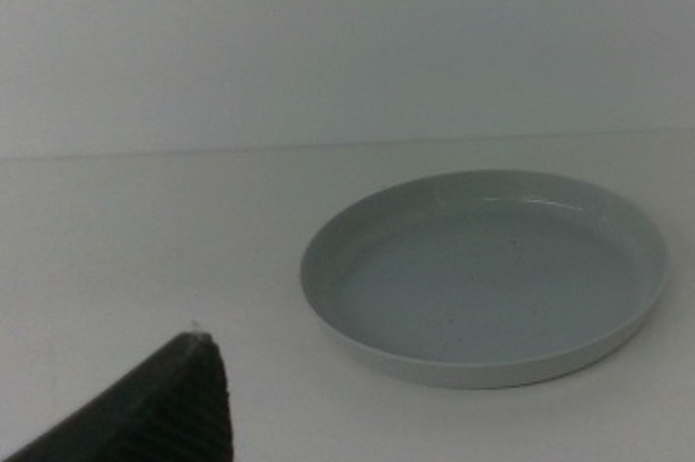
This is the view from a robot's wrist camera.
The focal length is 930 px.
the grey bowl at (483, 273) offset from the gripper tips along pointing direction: 0.340m
